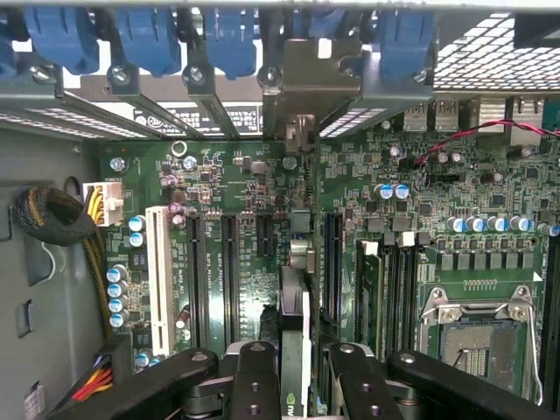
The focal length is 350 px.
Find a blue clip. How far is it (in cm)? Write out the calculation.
Location: (232, 39)
Edges: (206, 44), (252, 42)
Size in the image = sqrt((252 - 206)^2 + (44 - 42)^2) = 46 px
True size: about 1.1 cm
Depth = focal length * true size / size in the image = 350 * 1.1 / 46 = 8.4 cm
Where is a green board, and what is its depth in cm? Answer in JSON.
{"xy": [236, 227], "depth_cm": 20.6}
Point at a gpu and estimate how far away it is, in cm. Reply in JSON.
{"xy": [294, 350], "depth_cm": 12.9}
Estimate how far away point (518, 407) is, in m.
0.077
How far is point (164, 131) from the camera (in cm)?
17.8
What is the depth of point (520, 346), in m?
0.221
